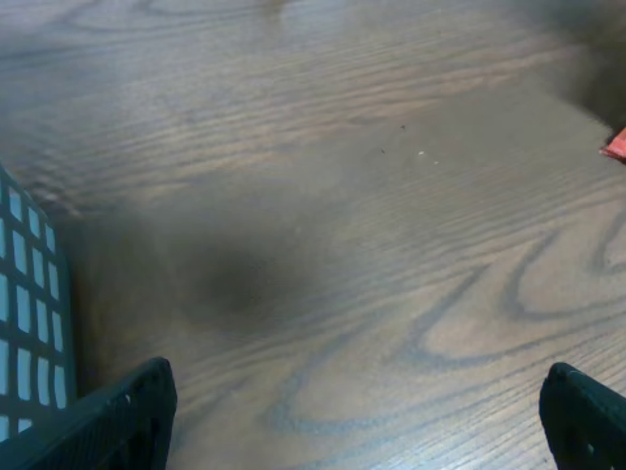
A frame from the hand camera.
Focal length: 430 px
the grey basket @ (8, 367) left-right offset from the jaws ... Left by 0.169 metres.
the grey basket depth along approach from the fingertips ... 0.083 metres.
